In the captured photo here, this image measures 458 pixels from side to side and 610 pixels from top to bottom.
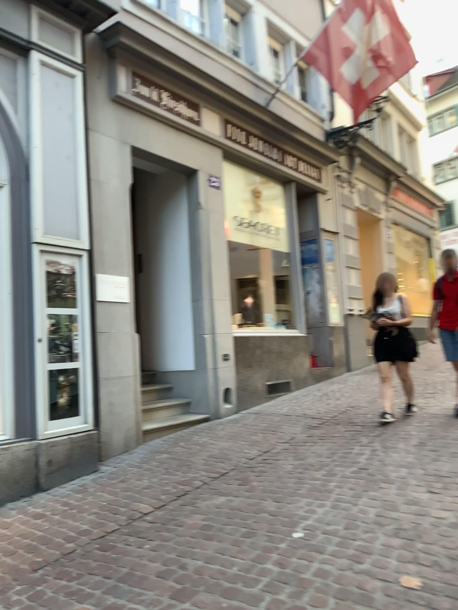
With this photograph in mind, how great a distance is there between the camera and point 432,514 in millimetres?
2811

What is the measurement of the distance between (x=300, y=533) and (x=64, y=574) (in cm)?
125

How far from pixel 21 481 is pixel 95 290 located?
179 cm

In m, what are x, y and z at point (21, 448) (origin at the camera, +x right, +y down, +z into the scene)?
(-1.60, 1.16, 3.91)

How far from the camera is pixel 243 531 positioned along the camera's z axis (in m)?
2.83

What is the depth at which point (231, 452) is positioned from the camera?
4.49m

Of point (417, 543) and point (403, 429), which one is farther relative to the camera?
point (403, 429)

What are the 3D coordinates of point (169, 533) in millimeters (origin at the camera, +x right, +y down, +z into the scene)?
(-339, 1363, 2922)

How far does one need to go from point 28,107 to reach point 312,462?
3.78 meters

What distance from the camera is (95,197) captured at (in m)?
4.86

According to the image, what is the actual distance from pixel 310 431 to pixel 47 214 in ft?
10.2

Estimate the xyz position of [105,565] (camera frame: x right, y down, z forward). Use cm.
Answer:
(-64, 140, 265)

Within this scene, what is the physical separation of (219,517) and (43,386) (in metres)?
1.89

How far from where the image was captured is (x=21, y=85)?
4.34 m

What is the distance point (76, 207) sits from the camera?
462 cm

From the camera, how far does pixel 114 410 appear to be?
4.86m

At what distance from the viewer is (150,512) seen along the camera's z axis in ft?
10.8

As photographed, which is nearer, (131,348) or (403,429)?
(403,429)

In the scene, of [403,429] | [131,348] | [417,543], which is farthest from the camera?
[131,348]

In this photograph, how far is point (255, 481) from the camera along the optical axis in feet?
12.0

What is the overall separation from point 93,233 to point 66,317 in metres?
0.89

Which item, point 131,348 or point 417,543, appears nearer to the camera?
point 417,543

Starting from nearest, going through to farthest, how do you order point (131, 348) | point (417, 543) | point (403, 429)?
point (417, 543) < point (403, 429) < point (131, 348)
